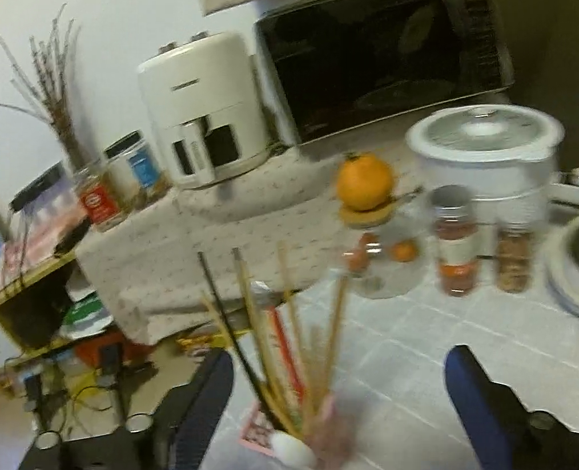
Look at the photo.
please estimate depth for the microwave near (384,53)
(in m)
0.54
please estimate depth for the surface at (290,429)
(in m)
0.30
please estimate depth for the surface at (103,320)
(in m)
0.80
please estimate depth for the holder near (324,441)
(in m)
0.27
